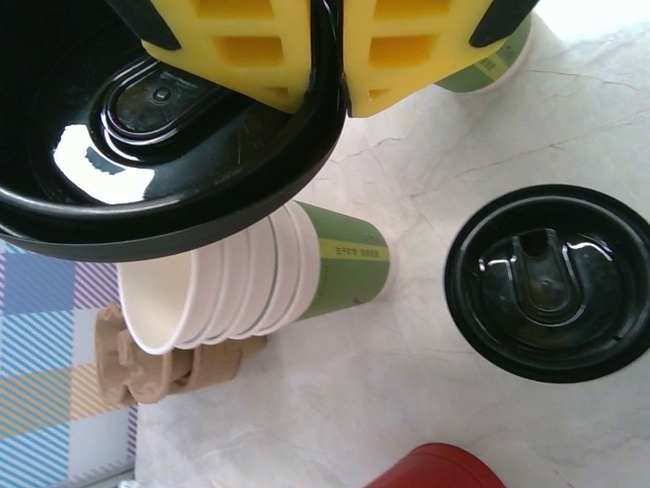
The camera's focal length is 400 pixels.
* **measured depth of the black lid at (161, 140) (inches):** 3.8
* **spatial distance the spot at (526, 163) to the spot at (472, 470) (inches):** 7.5
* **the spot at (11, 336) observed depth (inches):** 22.2
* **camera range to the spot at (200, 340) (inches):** 7.4
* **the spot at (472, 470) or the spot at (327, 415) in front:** spot at (472, 470)
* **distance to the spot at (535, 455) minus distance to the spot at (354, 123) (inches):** -4.0
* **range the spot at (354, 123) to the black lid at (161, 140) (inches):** 10.1
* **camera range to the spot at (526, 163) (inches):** 9.5
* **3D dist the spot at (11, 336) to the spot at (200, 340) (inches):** 21.8
